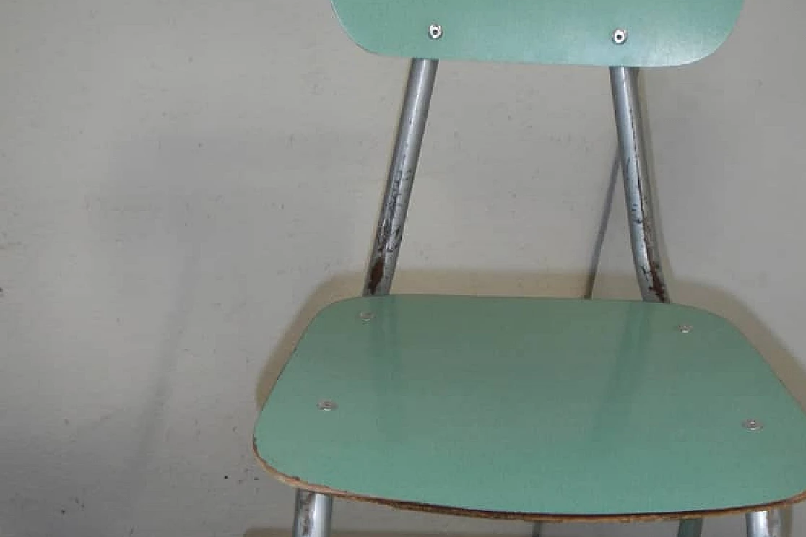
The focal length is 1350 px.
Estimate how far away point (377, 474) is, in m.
0.747
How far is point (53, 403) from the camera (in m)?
1.089
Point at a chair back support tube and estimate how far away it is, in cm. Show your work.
Pixel: (399, 179)
Opposite edges: (375, 294), (424, 60)
Size in the image = √((424 - 375)² + (294 - 60)²) = 239 px
True size ≈ 17.4 cm
Depth = focal length · true size / size in the image = 1350 · 17.4 / 239 = 98.3 cm
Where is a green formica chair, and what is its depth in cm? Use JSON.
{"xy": [531, 367], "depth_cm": 86.5}
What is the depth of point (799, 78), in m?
0.988
